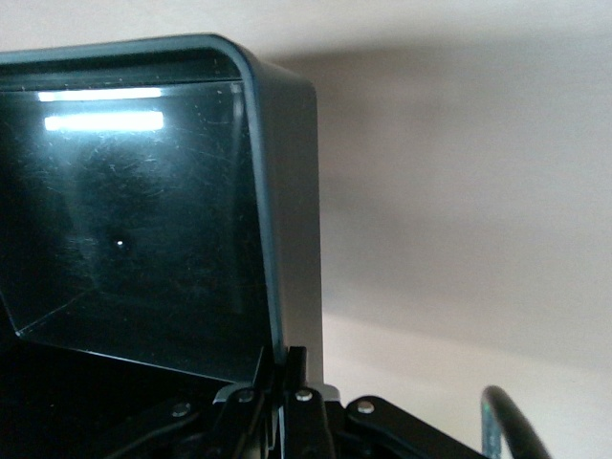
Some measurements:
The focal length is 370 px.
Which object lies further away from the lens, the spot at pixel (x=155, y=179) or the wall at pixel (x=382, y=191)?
The wall at pixel (x=382, y=191) is the farther one.
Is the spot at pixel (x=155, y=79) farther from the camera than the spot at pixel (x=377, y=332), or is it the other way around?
The spot at pixel (x=377, y=332).
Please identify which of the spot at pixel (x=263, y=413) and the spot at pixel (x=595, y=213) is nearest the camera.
The spot at pixel (x=263, y=413) is in front.
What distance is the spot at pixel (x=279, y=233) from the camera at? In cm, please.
I'd say 14 cm.
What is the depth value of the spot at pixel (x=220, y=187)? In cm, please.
Roughly 23 cm.
